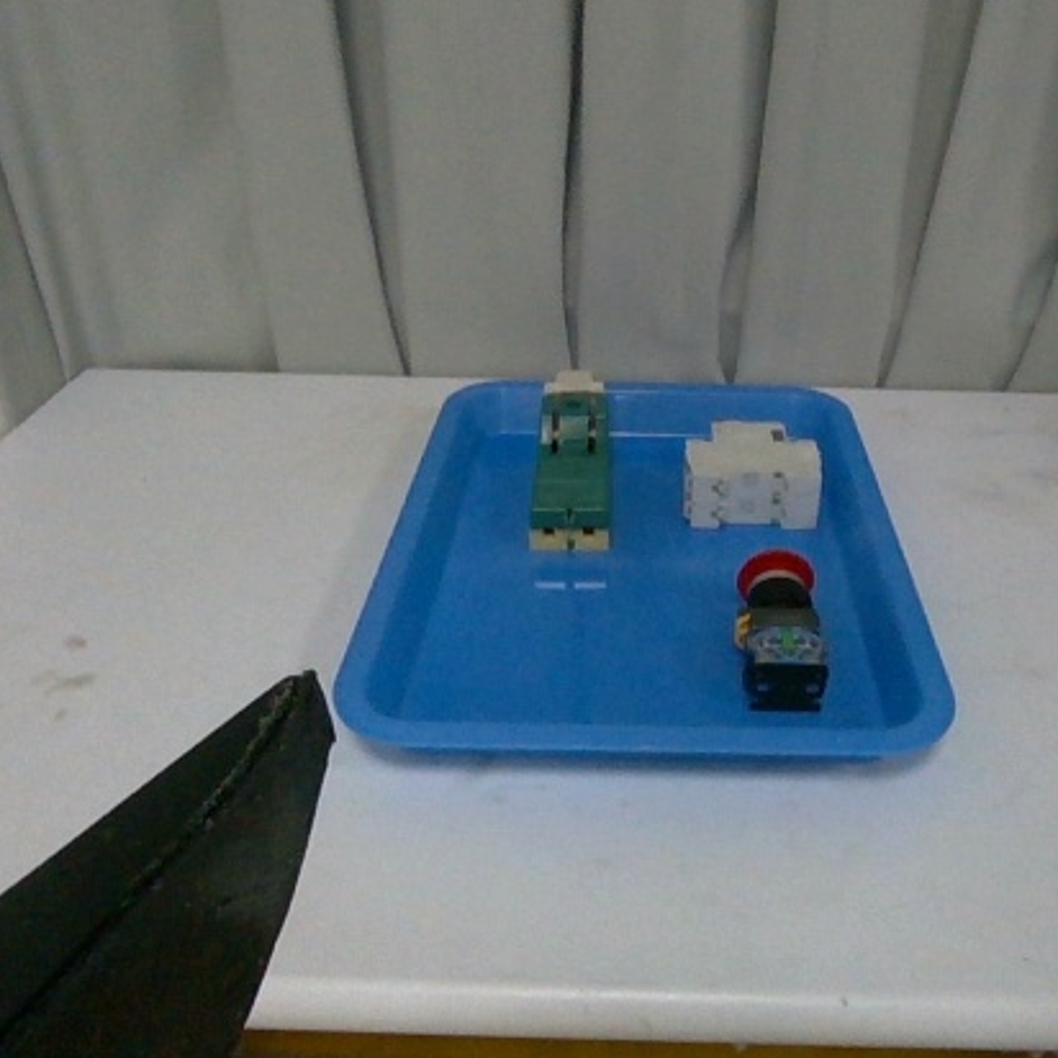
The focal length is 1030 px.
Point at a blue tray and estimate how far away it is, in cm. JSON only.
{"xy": [494, 645], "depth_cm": 50.5}
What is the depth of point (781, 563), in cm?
51.4
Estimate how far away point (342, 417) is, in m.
0.70
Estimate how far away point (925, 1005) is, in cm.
35.3
